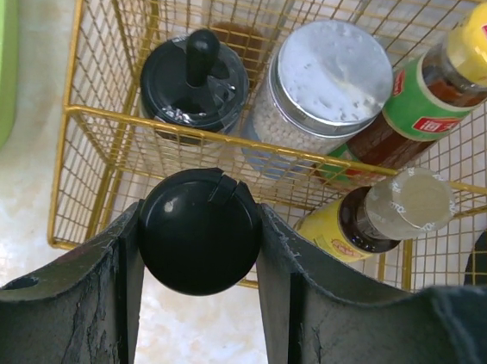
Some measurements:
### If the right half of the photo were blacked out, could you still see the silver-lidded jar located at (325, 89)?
No.

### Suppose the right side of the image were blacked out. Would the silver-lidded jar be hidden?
Yes.

